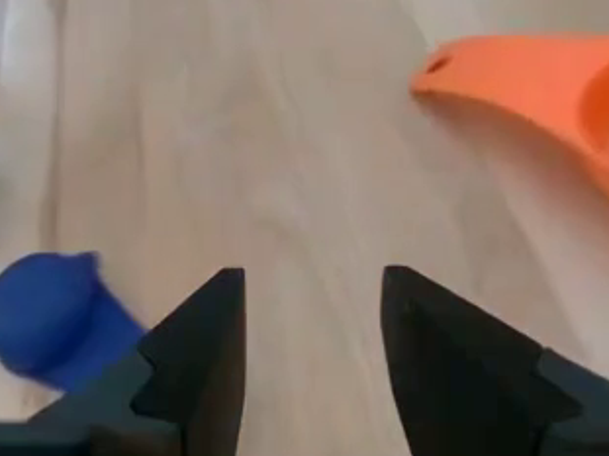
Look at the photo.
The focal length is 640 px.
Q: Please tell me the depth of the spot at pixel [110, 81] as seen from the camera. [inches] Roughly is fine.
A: around 13 in
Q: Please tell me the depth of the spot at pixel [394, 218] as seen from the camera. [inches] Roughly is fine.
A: around 9 in
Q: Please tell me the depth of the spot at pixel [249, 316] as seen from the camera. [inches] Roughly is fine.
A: around 9 in
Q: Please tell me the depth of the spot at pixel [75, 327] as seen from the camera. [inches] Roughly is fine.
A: around 10 in
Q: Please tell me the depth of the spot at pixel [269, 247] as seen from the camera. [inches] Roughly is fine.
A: around 10 in
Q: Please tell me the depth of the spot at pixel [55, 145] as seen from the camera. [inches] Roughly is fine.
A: around 13 in
